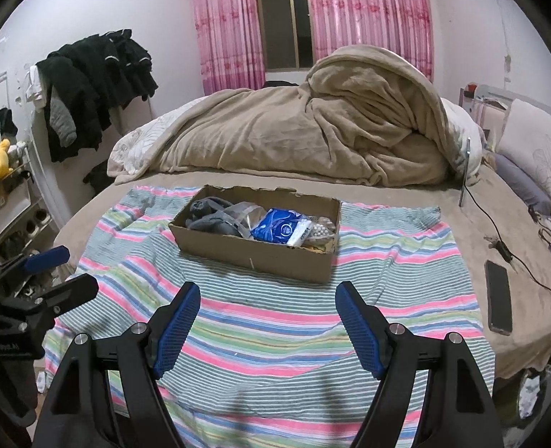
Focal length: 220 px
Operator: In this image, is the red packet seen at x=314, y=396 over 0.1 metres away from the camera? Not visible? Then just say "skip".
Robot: skip
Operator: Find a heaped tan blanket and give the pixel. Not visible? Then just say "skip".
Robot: x=307, y=133
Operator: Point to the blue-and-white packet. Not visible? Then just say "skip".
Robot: x=282, y=228
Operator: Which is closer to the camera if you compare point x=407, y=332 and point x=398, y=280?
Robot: point x=407, y=332
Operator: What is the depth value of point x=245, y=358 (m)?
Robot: 0.243
